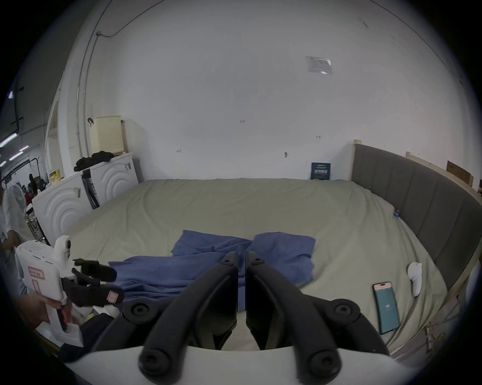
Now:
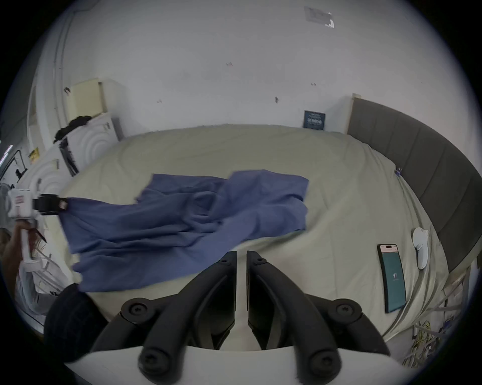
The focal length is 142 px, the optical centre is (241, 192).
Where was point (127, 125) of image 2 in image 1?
[146, 168]
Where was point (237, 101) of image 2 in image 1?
[251, 157]
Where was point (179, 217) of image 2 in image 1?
hidden
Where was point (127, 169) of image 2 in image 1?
[155, 218]
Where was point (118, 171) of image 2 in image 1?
[146, 219]
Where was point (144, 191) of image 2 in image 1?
[177, 245]
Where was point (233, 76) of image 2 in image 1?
[247, 133]
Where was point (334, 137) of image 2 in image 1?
[339, 189]
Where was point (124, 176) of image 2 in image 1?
[153, 225]
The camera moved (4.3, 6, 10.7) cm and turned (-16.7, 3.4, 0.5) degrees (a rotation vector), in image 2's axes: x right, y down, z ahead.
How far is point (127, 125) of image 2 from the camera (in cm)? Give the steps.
Same point in image 1: (146, 168)
Lens distortion: too large to triangulate
Estimated depth ≈ 104.5 cm
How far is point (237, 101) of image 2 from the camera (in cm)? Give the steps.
Same point in image 1: (251, 157)
Lens distortion: too large to triangulate
Estimated depth ≈ 92.4 cm
